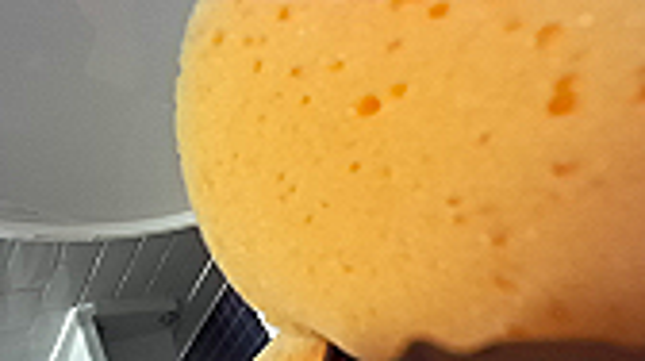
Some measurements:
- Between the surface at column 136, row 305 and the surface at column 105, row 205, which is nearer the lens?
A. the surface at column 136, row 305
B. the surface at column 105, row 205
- B.
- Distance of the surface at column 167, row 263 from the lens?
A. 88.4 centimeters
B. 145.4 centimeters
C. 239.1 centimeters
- A.
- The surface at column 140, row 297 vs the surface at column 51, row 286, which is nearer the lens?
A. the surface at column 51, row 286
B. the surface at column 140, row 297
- A.
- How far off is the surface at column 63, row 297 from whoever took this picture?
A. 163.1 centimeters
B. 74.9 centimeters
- B.
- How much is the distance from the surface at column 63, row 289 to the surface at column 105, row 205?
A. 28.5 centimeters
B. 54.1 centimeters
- B.
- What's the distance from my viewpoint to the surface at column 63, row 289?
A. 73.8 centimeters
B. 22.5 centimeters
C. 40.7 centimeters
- A.
